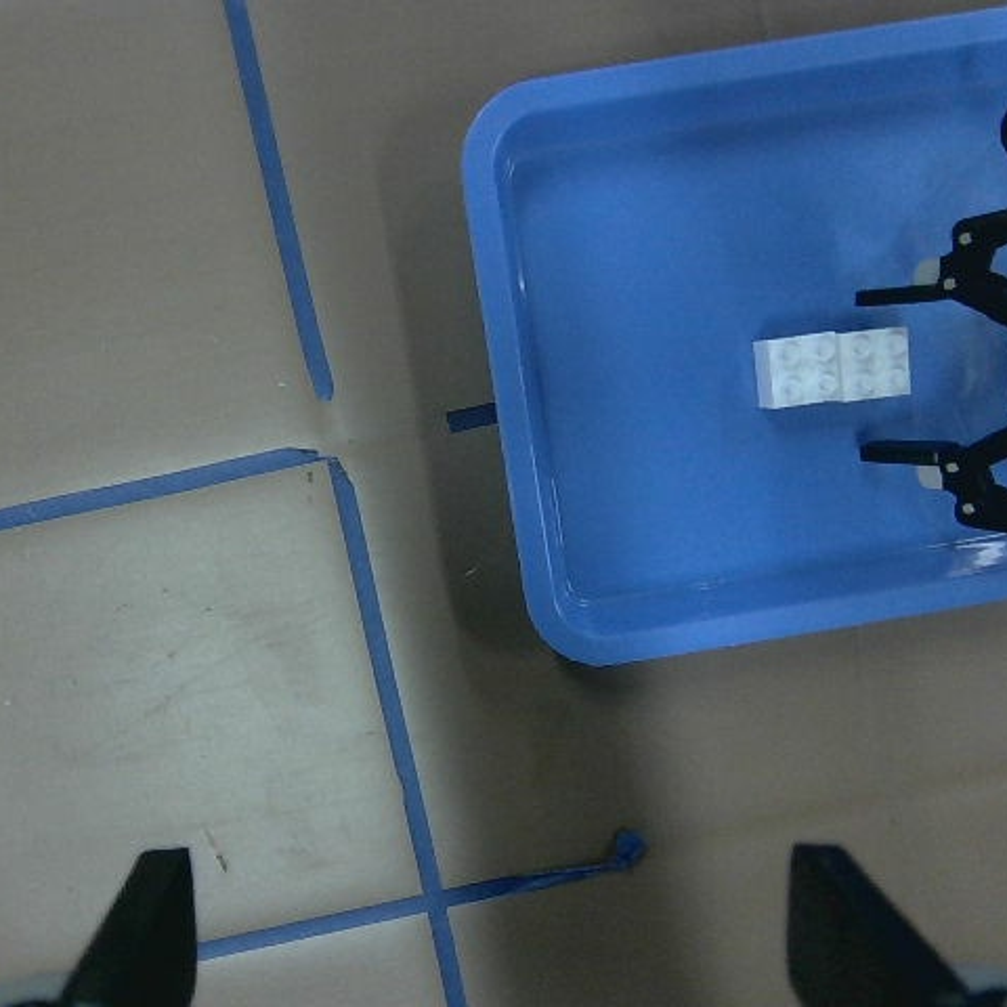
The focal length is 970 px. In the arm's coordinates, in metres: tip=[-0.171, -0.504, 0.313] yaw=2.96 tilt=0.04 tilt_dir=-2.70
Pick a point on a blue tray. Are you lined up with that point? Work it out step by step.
Blue tray: pixel (674, 210)
Where the gripper would land: (428, 567)
Offset right in the picture ~ 0.120 m
Offset up in the picture ~ 0.170 m
Picture right, in the arm's axes = (cos(yaw), sin(yaw)) = (cos(2.96), sin(2.96)) = (-0.984, 0.181)
Picture up, in the arm's axes = (-sin(yaw), cos(yaw)) = (-0.181, -0.984)
Move = offset right * picture right + offset up * picture up = 0.120 * (-0.984, 0.181) + 0.170 * (-0.181, -0.984) = (-0.149, -0.146) m
Target = tip + move = (-0.171, -0.504) + (-0.149, -0.146) = (-0.320, -0.650) m
Length of the move = sqrt((-0.149)**2 + (-0.146)**2) = 0.209 m
Lined up (within 0.02 m)? 0.209 >= 0.02, so no
